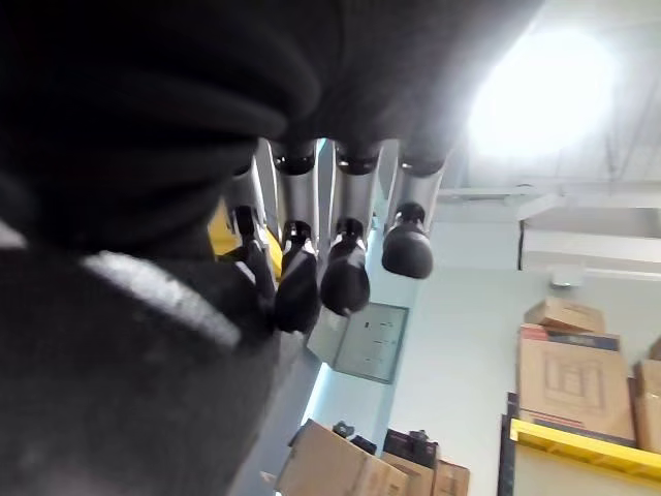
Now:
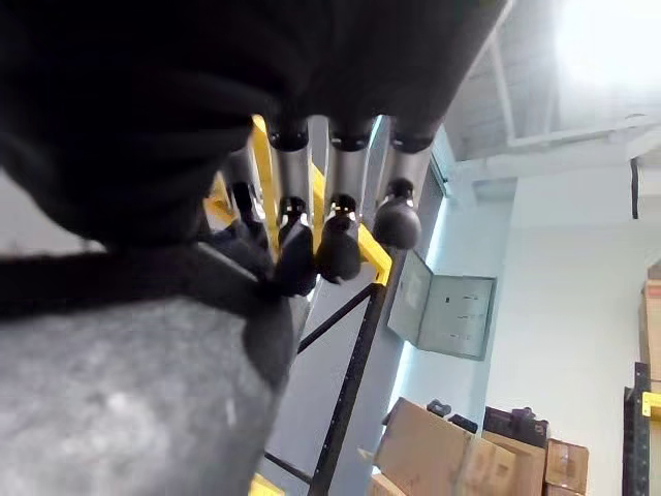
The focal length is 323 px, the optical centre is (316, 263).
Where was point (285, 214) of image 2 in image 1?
moved
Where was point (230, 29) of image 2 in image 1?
on the gripper
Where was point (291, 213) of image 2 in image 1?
moved
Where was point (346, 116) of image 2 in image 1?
on the gripper
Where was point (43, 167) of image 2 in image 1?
on the gripper
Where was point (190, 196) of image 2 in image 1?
on the gripper
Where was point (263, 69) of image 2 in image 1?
on the gripper
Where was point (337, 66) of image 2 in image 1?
on the gripper
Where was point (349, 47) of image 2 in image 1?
on the gripper
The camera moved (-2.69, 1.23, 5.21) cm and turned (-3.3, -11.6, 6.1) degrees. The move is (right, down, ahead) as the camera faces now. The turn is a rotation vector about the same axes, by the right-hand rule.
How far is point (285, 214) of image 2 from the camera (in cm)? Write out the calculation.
Match in image 1: it moved, so can't triangulate
Estimated depth ≈ 16.2 cm
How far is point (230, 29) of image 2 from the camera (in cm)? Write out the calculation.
Match in image 1: it moves with the camera, so can't triangulate
Estimated depth ≈ 5.3 cm
